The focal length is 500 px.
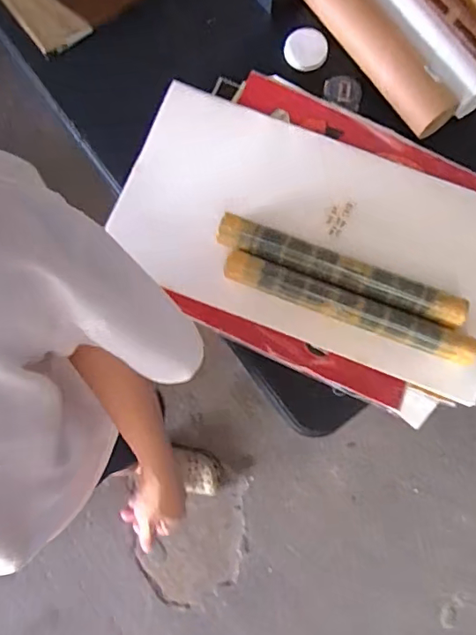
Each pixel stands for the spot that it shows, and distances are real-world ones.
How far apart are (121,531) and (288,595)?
0.50m

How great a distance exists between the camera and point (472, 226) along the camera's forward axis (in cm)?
75.9

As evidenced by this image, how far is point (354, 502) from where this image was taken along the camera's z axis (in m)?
1.41

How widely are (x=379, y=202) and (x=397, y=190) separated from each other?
1.36 inches

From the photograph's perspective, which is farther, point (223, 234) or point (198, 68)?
point (198, 68)

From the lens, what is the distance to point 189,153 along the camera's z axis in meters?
0.78

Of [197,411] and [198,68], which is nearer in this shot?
[198,68]

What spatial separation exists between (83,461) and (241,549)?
0.94 metres

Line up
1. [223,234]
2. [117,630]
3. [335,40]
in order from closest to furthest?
[223,234] < [335,40] < [117,630]

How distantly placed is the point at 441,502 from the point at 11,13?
58.27 inches

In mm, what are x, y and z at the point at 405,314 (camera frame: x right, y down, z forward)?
(236, -4, 704)

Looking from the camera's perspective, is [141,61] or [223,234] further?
[141,61]

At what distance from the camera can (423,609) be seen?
4.425 ft

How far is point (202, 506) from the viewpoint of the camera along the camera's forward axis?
1427 millimetres

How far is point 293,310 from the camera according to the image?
0.80m

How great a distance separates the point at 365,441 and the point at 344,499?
0.582ft

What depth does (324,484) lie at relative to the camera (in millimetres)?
1429

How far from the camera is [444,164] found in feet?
2.58

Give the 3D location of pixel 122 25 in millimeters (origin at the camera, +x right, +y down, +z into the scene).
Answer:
(-194, -490, 855)

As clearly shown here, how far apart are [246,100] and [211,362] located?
767 mm

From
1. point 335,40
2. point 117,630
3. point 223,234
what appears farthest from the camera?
point 117,630

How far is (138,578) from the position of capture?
4.576 ft

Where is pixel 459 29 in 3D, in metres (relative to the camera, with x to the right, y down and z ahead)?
(0.379, -0.491, 0.853)
